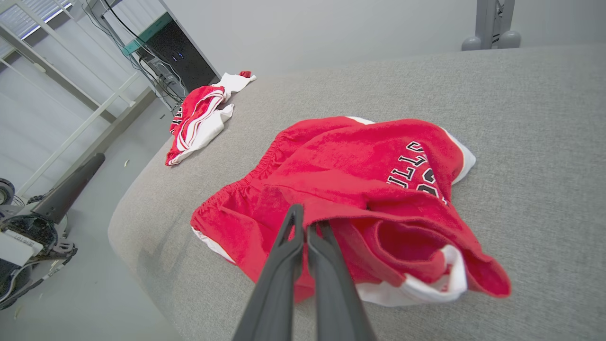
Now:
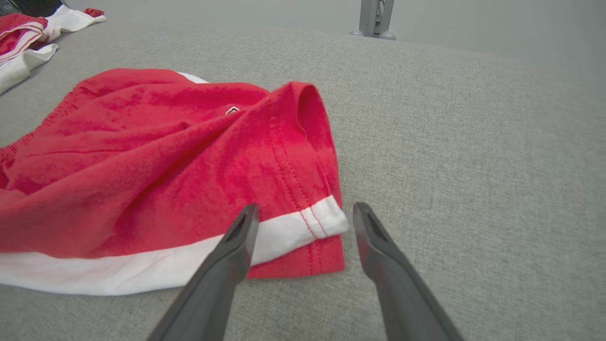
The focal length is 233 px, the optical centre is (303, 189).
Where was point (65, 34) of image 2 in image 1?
[233, 94]
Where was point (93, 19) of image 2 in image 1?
[248, 79]
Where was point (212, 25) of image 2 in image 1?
[345, 69]
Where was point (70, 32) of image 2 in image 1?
[236, 92]
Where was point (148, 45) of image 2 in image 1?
[302, 95]
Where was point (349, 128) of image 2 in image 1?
[509, 144]
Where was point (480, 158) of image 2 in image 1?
out of view
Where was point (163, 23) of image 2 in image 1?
[304, 75]
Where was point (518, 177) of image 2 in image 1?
out of view
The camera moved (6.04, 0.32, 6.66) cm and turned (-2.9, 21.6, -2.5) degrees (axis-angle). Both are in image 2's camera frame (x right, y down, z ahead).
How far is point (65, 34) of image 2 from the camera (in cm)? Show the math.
Same point in image 1: (233, 94)
Lens distortion: too large to triangulate
Depth: about 36.9 cm
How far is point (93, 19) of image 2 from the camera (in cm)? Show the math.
Same point in image 1: (248, 79)
Lens distortion: too large to triangulate
Depth: about 40.4 cm
